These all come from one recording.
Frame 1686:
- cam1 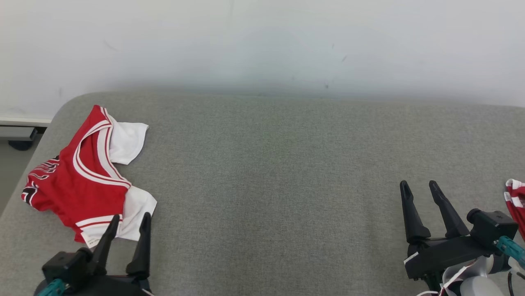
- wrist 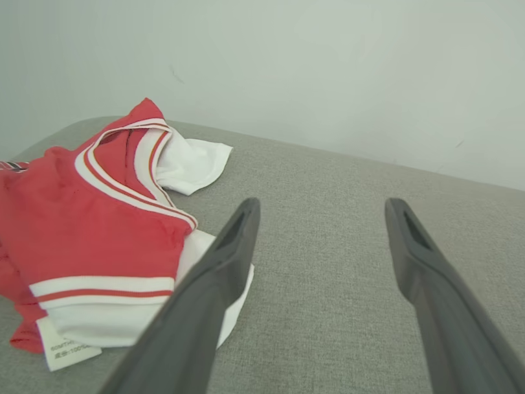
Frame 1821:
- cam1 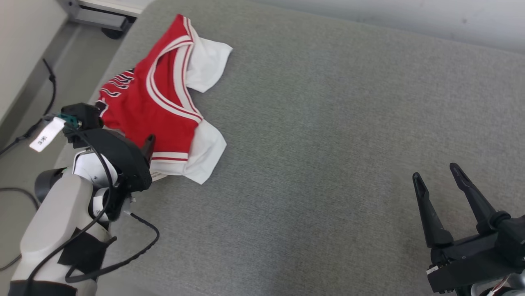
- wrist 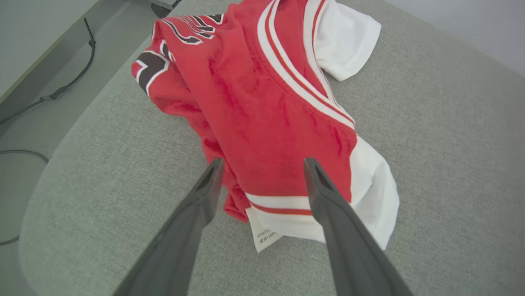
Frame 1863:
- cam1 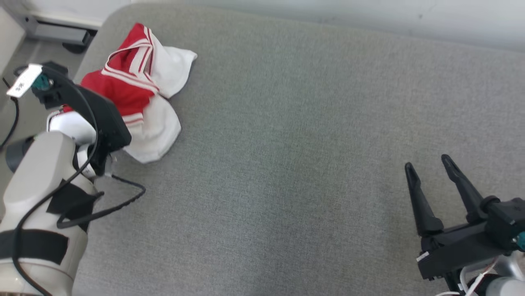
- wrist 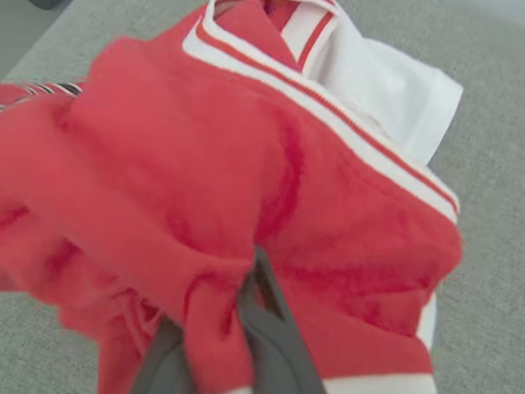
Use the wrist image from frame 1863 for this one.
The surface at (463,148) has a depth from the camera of 22 cm.
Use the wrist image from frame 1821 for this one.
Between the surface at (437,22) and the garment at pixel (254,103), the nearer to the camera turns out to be the garment at pixel (254,103).
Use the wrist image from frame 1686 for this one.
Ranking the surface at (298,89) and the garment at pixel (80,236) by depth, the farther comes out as the surface at (298,89).
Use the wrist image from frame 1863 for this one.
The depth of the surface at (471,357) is 18 cm.
